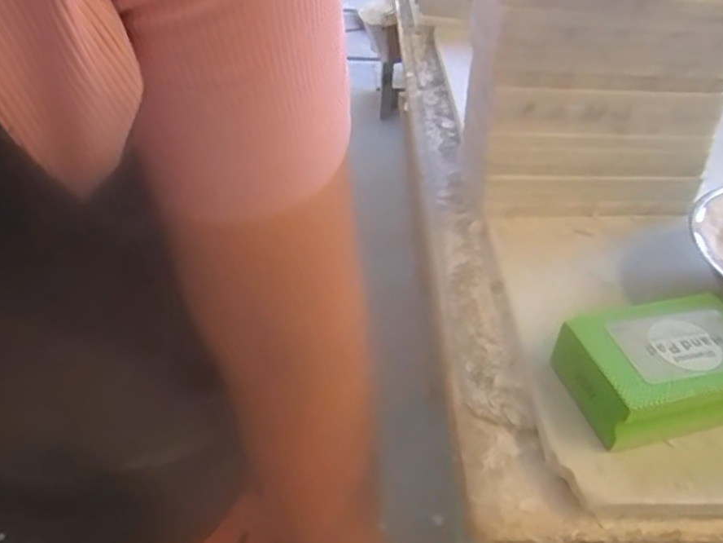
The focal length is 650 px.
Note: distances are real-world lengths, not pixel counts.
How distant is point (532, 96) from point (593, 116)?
0.04 m

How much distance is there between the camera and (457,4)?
68.5 cm

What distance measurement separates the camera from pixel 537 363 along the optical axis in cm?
33.2

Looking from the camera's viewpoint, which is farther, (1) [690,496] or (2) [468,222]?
(2) [468,222]

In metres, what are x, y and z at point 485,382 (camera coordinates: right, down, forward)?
(0.064, 0.057, 0.333)

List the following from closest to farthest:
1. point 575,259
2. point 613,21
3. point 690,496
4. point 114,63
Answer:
1. point 114,63
2. point 690,496
3. point 613,21
4. point 575,259

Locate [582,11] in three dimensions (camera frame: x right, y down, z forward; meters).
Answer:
(0.123, -0.144, 0.355)

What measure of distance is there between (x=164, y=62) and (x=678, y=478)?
10.37 inches

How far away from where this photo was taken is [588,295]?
369 millimetres

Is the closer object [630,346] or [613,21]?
[630,346]

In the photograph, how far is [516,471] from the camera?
0.978 feet

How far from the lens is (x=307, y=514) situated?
34.5cm

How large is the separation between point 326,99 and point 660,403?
190 millimetres

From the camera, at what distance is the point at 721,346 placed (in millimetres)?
302

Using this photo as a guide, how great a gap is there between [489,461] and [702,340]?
0.12 m

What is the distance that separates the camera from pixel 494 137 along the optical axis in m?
0.41

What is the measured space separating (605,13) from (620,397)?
0.21 metres

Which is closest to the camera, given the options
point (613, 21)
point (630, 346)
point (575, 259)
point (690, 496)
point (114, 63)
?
point (114, 63)

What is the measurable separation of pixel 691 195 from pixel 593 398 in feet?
0.69

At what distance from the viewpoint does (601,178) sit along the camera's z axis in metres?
0.43

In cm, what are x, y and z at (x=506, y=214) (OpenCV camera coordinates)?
(9.7, -3.8, 42.9)

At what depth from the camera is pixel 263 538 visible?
473 millimetres
